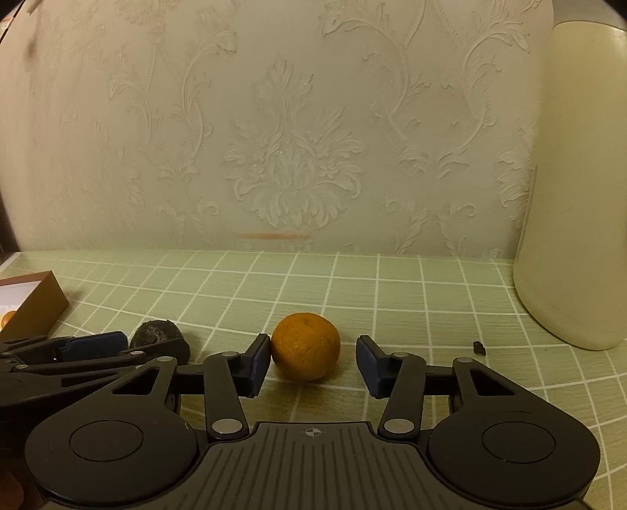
How much distance separates the camera from point x=506, y=309?
Answer:
about 19.2 cm
What's nearer the camera in this picture, the patterned wall at pixel x=294, y=156 or the orange mandarin at pixel x=306, y=345?
Answer:
the orange mandarin
Range to point x=535, y=172?
Answer:
about 16.3 cm
Tell me the distance between the orange mandarin at pixel x=306, y=345 and the patterned wall at pixel x=294, y=156.
Answer:
about 18.7 cm
Please report the distance between the lens and point x=524, y=128.
Answer:
about 19.2 cm
camera to point x=290, y=254 distance pls
Answer:
about 28.5 cm
Say how far point x=506, y=309 is from point x=290, y=254.
Answer:
about 20.2 cm
Let me know the depth of point x=187, y=150.
Answer:
about 27.8 cm
